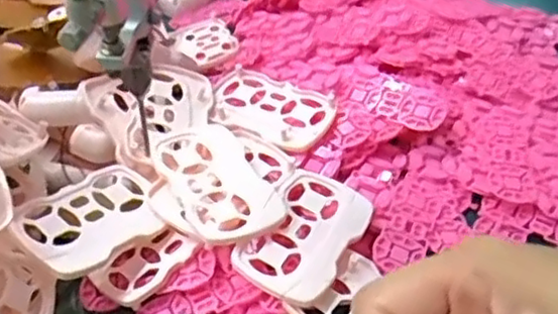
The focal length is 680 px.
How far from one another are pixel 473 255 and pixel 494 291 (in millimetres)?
12

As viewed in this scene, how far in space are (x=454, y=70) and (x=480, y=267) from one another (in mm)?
331

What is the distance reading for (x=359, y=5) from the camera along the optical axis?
57.9 centimetres

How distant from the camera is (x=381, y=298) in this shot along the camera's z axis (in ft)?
0.702

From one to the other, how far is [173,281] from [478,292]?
0.202 metres

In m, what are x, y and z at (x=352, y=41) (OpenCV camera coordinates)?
(0.056, -0.087, 0.522)

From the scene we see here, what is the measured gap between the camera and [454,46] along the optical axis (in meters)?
0.536

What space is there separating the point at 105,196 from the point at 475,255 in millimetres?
238

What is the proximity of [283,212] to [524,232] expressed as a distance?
151 millimetres

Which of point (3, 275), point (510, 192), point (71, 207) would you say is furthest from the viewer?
point (510, 192)

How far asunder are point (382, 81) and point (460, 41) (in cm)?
9.6

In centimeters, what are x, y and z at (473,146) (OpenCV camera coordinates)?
(13.1, -0.7, 46.4)

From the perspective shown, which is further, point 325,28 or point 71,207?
point 325,28

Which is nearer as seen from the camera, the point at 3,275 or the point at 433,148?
the point at 3,275

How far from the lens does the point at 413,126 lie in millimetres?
460

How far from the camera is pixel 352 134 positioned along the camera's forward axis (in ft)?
1.470

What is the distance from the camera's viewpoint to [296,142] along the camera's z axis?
0.437m

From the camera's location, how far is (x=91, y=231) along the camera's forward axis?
36.4 cm

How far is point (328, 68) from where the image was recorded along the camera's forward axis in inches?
19.59

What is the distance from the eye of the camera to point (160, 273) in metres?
0.370

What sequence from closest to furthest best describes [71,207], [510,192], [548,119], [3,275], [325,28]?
[3,275] < [71,207] < [510,192] < [548,119] < [325,28]

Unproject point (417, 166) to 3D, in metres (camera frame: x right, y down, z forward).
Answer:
(0.092, 0.006, 0.455)

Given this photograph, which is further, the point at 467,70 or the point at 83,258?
the point at 467,70
